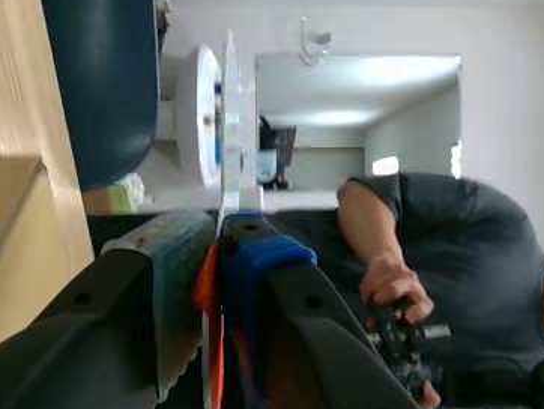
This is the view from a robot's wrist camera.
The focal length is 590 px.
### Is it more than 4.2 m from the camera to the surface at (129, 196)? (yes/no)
No

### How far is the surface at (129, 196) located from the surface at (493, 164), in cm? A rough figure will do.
152 cm

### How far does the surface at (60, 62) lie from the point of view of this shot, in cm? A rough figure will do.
51 cm

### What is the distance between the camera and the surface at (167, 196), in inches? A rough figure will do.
96 in

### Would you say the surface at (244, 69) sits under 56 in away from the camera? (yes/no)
No

